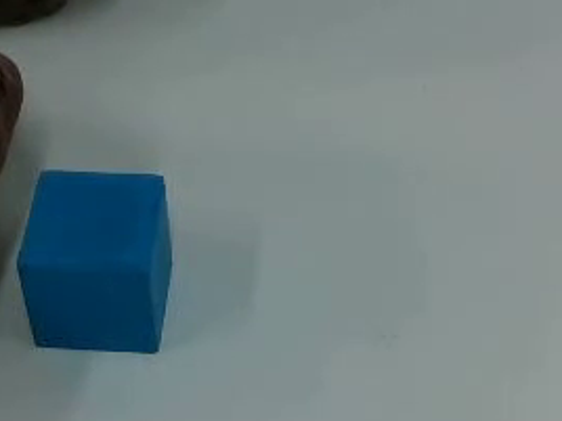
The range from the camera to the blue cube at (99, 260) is 45.8 centimeters.
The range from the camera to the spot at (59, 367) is 48.6 centimeters.
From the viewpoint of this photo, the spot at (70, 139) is 57.6 centimeters away.
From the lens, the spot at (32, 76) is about 60.8 centimeters away.
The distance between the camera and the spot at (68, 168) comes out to 56.3 centimeters.
